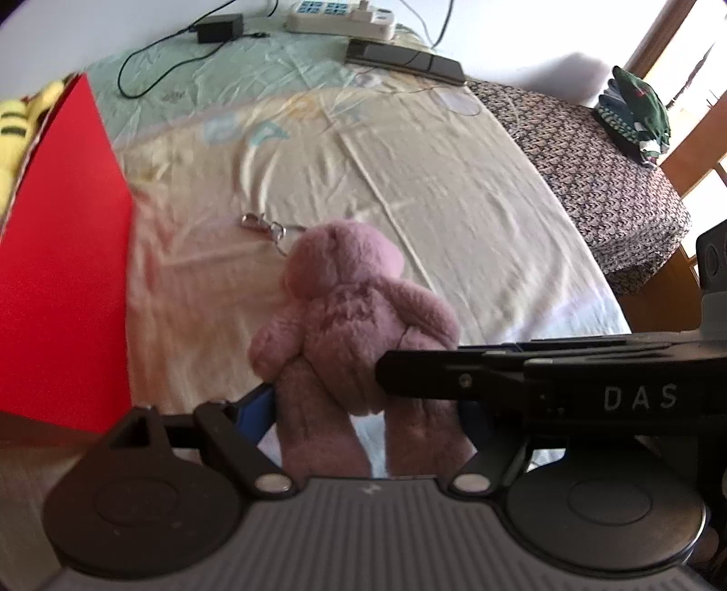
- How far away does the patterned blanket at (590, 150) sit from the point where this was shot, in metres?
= 0.648
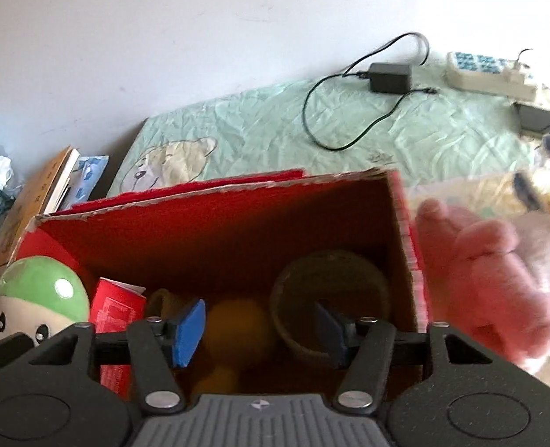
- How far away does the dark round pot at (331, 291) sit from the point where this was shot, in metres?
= 0.237
